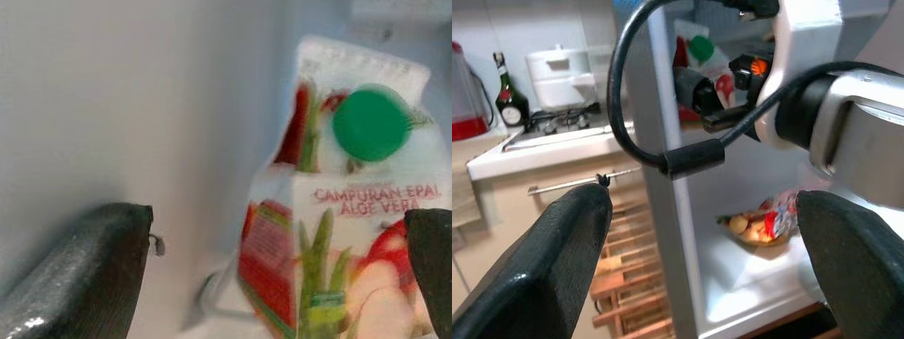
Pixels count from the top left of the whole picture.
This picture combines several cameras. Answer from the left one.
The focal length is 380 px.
the spot at [380, 70] range from camera: 0.14 m
depth reading for the spot at [14, 17]: 0.07 m
Distance (the spot at [380, 70], the spot at [344, 243]): 0.07 m
the juice carton at [349, 208] distance from lens: 0.13 m
the spot at [396, 24] z-depth: 0.29 m
